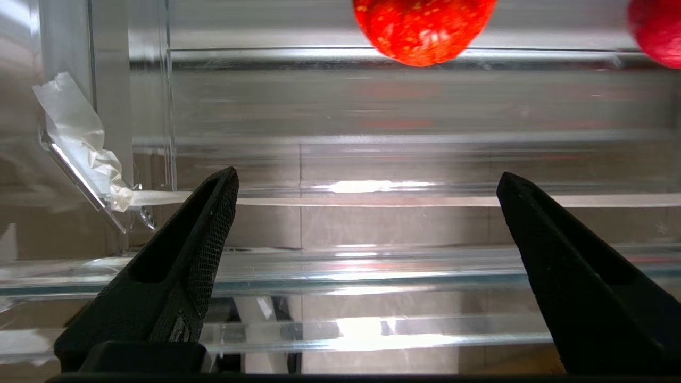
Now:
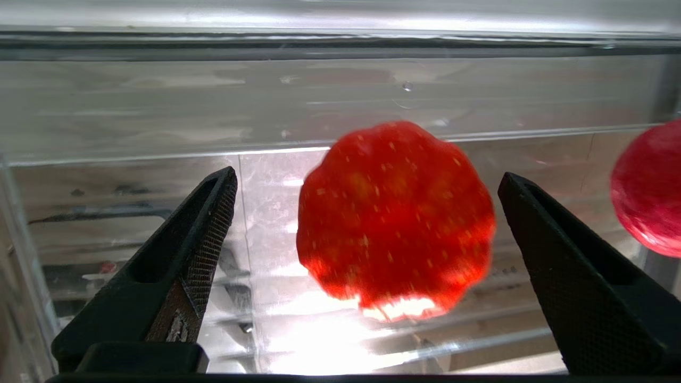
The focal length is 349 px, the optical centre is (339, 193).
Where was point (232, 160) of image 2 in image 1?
[307, 143]
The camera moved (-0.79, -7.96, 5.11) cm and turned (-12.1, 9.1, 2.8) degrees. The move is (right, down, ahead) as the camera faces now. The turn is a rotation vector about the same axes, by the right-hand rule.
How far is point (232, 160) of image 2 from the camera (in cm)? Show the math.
Same point in image 1: (307, 143)
Lens distortion: small
Without the rotation = (307, 143) rotated by (12.1, -9.1, -2.8) degrees = (242, 65)
Disparity in y = 65 - 160 = -95 px
Pixels from centre = 65 - 193 = -128 px
Depth = (focal length * move down - pixels from centre * move ahead) / disparity = (349 * (-7.96) - (-128) * 5.11) / (-95) = (-2778.04 - (-654.08)) / (-95) = -2123.96 / (-95) = 22.4 cm
